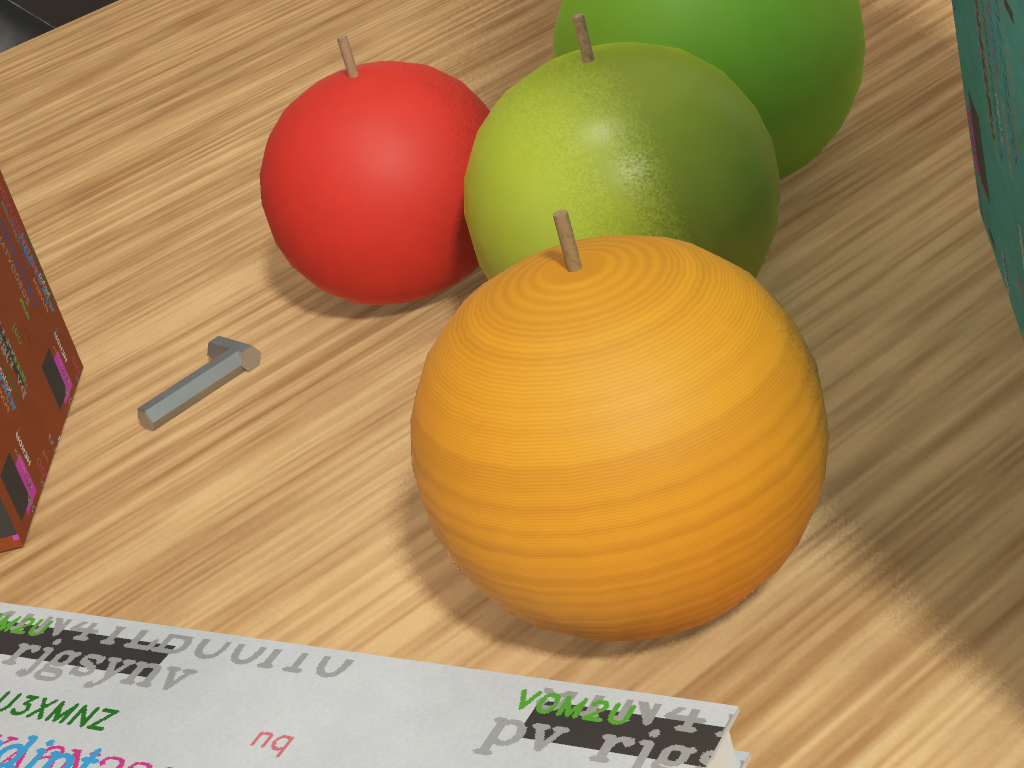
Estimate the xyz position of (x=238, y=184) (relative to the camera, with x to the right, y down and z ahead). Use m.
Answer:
(-0.085, -0.062, 0.557)

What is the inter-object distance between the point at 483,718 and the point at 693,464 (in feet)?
0.178

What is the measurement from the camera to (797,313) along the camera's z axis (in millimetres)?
399

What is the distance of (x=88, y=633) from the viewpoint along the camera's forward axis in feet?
1.114

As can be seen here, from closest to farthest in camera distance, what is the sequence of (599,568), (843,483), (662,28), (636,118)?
(599,568), (843,483), (636,118), (662,28)

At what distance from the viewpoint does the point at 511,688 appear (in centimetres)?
29.4

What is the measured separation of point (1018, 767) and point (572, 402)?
8.5cm

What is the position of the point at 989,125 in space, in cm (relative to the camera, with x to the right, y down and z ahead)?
(9.4, -5.1, 35.5)

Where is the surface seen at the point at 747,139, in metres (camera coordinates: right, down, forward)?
(0.049, -0.051, 0.375)

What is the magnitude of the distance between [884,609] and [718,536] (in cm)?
4.1

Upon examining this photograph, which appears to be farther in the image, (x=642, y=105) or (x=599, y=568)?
(x=642, y=105)

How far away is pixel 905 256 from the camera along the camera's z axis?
41.0 centimetres

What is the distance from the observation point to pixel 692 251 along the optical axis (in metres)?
0.300

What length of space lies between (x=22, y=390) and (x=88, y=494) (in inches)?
1.21

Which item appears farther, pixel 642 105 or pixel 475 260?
pixel 475 260

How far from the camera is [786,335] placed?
0.961 ft

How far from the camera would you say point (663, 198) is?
0.364 metres

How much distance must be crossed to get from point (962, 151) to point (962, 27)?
7.6cm

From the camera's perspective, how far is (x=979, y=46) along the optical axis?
34.7 centimetres

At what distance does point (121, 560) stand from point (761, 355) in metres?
0.160

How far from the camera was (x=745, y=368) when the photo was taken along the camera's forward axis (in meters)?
0.282

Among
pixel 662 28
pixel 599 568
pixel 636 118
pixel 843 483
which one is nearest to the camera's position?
pixel 599 568
